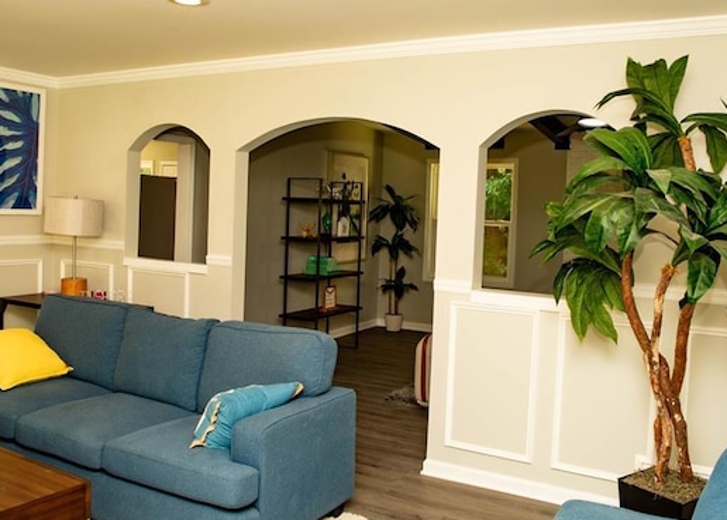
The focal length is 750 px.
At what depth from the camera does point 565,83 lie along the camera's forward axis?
3.85 meters

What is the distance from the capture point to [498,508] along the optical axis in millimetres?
3836

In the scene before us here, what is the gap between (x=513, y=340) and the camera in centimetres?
405

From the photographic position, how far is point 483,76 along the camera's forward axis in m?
4.06

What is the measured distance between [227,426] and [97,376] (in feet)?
4.41

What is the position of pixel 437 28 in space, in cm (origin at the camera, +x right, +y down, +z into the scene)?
(38, -120, 387)

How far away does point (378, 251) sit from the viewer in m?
9.12

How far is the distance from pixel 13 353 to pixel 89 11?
1.84 meters

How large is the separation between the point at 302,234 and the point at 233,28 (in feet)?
12.5

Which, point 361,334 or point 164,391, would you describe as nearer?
point 164,391

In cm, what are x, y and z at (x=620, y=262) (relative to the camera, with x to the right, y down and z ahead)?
(114, 1, 335)

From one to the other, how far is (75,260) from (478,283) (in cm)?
325

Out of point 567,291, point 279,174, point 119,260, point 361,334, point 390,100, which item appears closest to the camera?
point 567,291

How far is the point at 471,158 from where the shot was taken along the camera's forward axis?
4.12 metres

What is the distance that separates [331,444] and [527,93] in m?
2.06

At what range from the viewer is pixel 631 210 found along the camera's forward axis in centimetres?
290

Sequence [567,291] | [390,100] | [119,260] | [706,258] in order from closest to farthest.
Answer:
[706,258] < [567,291] < [390,100] < [119,260]

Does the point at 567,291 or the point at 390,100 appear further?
the point at 390,100

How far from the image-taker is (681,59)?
3362 millimetres

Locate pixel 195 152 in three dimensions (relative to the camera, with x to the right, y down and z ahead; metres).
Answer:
(-1.58, -1.00, 6.99)

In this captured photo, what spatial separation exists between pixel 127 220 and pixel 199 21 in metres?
2.14

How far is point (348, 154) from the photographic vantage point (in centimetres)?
834

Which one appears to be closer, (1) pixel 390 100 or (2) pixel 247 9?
(2) pixel 247 9
